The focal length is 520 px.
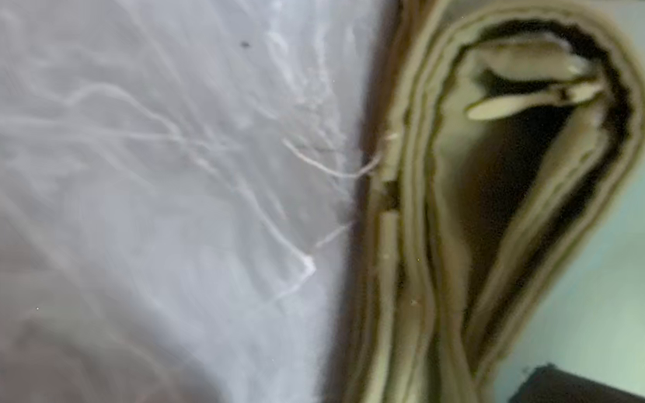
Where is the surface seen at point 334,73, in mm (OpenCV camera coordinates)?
(1, -24, 104)

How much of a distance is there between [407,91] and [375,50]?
1.2 cm

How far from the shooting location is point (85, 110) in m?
0.067

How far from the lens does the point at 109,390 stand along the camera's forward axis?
7.7cm

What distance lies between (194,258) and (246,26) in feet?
0.123

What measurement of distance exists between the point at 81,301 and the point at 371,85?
0.072 metres

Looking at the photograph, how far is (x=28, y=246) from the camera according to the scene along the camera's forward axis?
64mm

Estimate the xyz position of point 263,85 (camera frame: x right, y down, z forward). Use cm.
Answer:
(-1.1, -1.9, 9.1)

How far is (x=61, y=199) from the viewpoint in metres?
0.066

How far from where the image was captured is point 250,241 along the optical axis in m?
0.094

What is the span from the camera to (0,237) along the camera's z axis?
6.1 cm

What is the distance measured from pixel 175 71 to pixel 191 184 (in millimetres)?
17

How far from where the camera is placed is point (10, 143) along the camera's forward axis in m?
0.060

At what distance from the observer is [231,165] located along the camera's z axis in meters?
0.088

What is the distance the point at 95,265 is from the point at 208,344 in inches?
1.06

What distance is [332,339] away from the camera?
117 millimetres

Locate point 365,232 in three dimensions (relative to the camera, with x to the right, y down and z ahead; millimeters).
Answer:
(8, 6, 119)

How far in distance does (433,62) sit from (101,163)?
67mm
